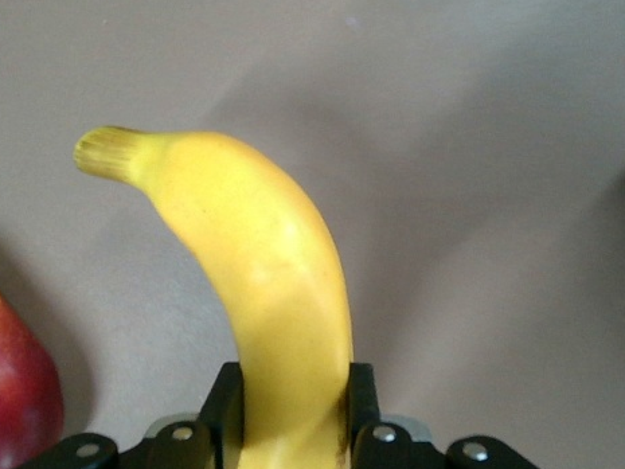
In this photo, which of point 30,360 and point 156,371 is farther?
point 156,371

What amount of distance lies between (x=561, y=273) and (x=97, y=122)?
0.24 meters

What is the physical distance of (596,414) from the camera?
265mm

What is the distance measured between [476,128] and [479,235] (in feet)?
0.17

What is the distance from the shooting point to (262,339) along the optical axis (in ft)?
0.47

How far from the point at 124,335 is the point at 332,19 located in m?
0.19

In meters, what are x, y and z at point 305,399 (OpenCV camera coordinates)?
(-0.002, 0.045, 0.143)

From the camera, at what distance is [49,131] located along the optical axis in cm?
26.6

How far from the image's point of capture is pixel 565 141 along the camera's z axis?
0.816 ft

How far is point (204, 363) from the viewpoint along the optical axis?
0.28 metres

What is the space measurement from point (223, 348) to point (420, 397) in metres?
0.10

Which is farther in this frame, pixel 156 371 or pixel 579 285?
pixel 156 371

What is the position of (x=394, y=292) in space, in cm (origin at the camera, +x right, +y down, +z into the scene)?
(4.2, 2.9, 26.4)

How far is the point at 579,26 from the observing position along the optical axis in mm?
241

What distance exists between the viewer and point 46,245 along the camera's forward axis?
10.78 inches

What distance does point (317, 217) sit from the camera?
0.15 m

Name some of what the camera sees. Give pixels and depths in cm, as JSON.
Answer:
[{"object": "banana", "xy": [256, 261], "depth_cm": 14.0}]

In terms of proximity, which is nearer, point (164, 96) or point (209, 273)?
point (209, 273)
